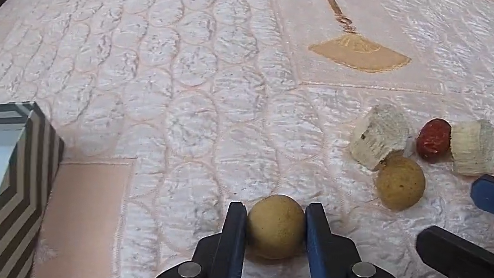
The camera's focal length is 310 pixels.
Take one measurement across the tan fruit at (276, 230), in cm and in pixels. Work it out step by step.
Real span ≈ 2.6 cm
Edges: (276, 194), (276, 261)
Apparent span = 261 - 194 = 67 px
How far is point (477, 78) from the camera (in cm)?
20.2
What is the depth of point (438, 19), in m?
0.249
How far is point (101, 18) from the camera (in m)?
0.218
